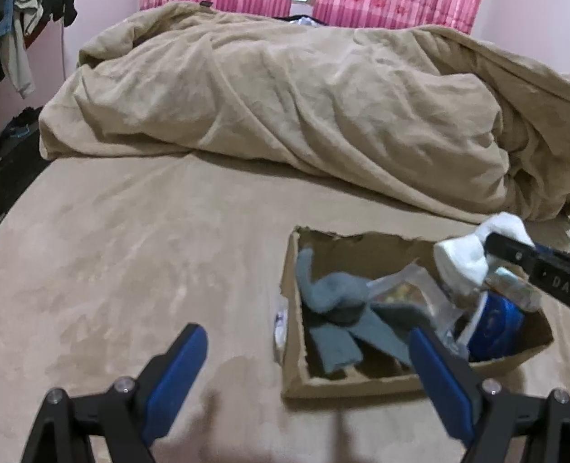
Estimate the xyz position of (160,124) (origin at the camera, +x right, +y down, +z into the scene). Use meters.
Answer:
(-0.186, -0.162, 0.364)

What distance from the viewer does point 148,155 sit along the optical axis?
1.307ft

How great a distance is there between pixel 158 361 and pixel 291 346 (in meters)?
0.100

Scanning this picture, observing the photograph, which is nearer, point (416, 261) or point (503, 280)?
point (503, 280)

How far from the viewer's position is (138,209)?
1.018 feet

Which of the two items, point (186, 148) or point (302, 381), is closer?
point (302, 381)

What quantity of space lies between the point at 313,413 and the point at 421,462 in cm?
10.5

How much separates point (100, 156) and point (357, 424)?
516 mm

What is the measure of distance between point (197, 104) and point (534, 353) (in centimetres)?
48.6

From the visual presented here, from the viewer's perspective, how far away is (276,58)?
342 millimetres

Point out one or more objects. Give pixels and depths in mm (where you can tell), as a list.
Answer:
- tan bed [104,278]: 233 mm
- clear plastic packet [403,288]
- sock [462,253]: 192 mm
- open cardboard box [289,280]

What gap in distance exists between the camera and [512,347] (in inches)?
7.05

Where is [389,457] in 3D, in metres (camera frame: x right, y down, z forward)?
(0.078, 0.173, 0.150)

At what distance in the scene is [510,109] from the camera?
334 millimetres

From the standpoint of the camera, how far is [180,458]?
0.137m

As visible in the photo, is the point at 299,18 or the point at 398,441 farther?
the point at 299,18

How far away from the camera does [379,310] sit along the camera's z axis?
189mm

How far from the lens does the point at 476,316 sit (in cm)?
17.6
